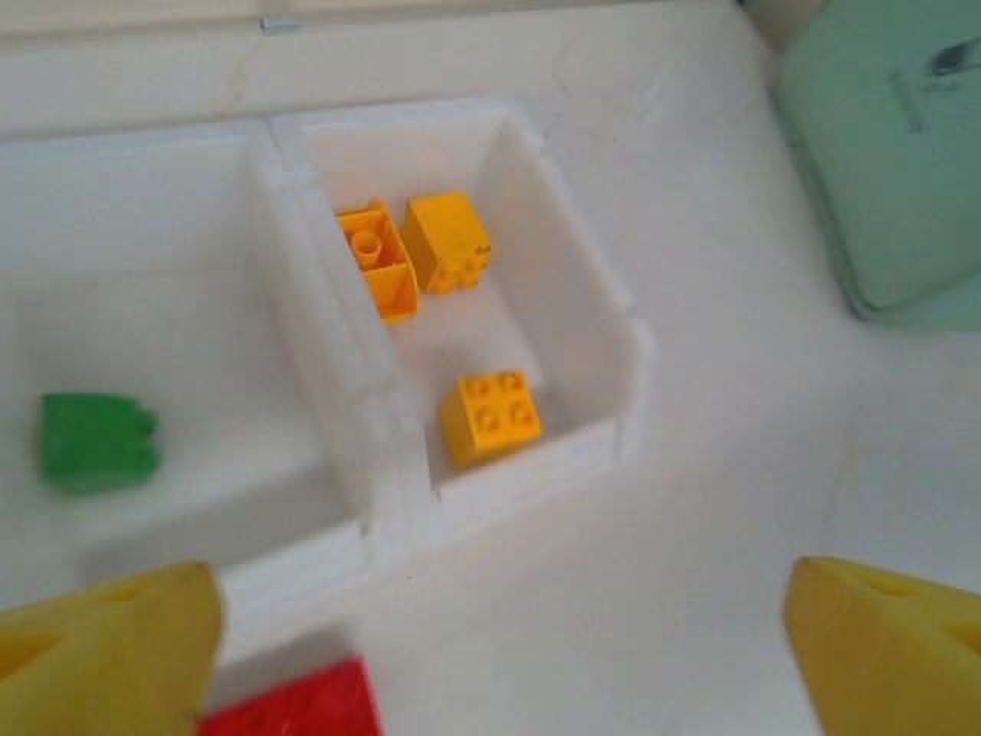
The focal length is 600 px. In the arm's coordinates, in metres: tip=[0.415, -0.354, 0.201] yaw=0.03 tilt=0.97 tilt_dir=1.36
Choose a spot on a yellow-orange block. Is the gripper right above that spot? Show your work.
Yellow-orange block: at (488, 417)
Spot straight below the gripper: (360, 647)
Offset right in the image ≈ 0.041 m
Offset up in the image ≈ 0.087 m
Image right, in the arm's axes = (cos(yaw), sin(yaw)) = (cos(0.03), sin(0.03)) = (1.000, 0.030)
Image up, in the arm's axes = (-sin(yaw), cos(yaw)) = (-0.030, 1.000)
Move = offset right * image right + offset up * image up = 0.041 * (1.000, 0.030) + 0.087 * (-0.030, 1.000) = (0.038, 0.088) m
Goal = tip + move = (0.415, -0.354) + (0.038, 0.088) = (0.453, -0.266) m
Length of the move = sqrt(0.038^2 + 0.088^2) = 0.096 m
Lined up (within 0.02 m)? 0.096 >= 0.02, so no
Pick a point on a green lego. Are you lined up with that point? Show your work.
Green lego: at (97, 436)
Spot straight below the gripper: (360, 647)
Offset right in the image ≈ -0.105 m
Offset up in the image ≈ 0.068 m
Image right, in the arm's axes = (cos(yaw), sin(yaw)) = (cos(0.03), sin(0.03)) = (1.000, 0.030)
Image up, in the arm's axes = (-sin(yaw), cos(yaw)) = (-0.030, 1.000)
Move = offset right * image right + offset up * image up = -0.105 * (1.000, 0.030) + 0.068 * (-0.030, 1.000) = (-0.107, 0.065) m
Goal = tip + move = (0.415, -0.354) + (-0.107, 0.065) = (0.308, -0.289) m
Length of the move = sqrt((-0.107)^2 + 0.065^2) = 0.125 m
Lined up (within 0.02 m)? 0.125 >= 0.02, so no
